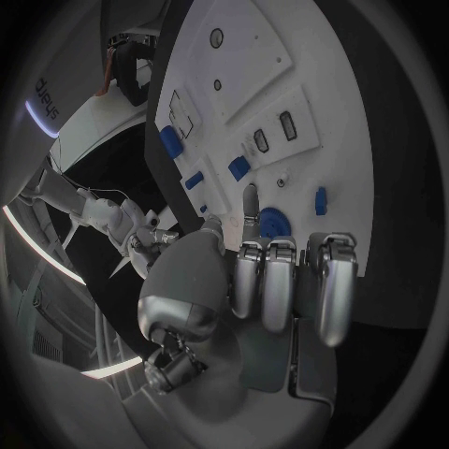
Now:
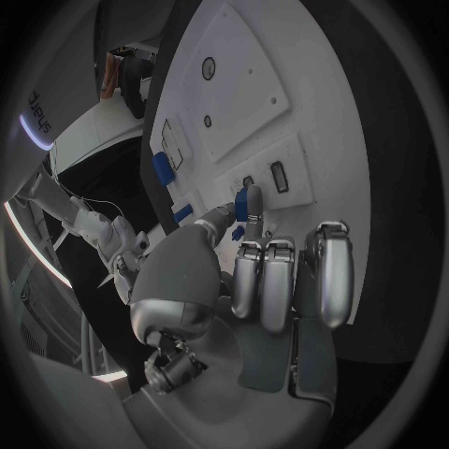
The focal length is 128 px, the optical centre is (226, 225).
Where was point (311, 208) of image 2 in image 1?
[318, 153]
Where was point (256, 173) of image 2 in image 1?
[266, 125]
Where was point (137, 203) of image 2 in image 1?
[143, 189]
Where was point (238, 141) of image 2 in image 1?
[248, 98]
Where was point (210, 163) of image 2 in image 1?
[220, 125]
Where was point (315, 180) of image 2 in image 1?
[320, 126]
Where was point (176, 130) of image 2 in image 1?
[185, 99]
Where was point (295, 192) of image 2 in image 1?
[303, 138]
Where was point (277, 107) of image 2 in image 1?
[282, 64]
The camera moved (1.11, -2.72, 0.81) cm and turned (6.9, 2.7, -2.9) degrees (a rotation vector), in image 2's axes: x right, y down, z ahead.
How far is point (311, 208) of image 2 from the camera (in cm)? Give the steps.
In image 1: (318, 153)
Lens distortion: too large to triangulate
Depth ~ 10.1 cm
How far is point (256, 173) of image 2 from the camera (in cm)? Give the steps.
In image 1: (266, 125)
Lens distortion: too large to triangulate
Depth ~ 11.9 cm
